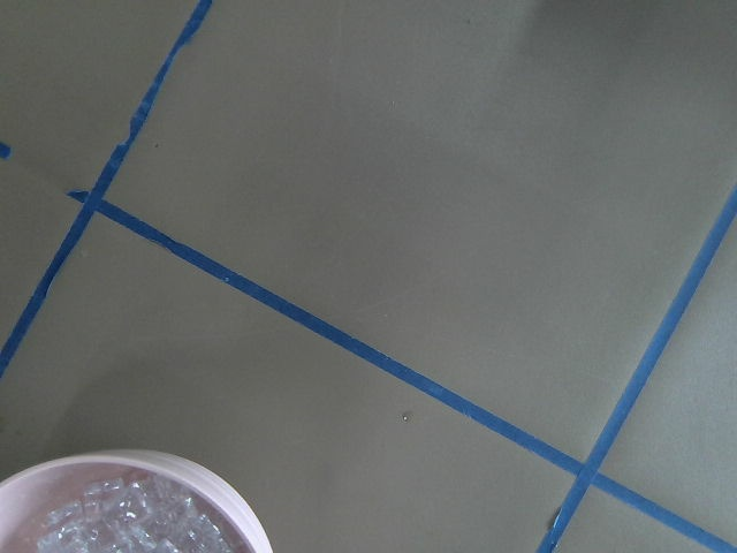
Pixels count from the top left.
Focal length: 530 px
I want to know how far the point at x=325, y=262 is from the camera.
38 cm
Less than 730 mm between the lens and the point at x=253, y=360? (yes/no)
Yes
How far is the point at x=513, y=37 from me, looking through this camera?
38 cm
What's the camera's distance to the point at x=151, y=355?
38 cm
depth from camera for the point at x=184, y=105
38 cm
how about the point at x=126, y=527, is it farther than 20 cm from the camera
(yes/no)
Yes
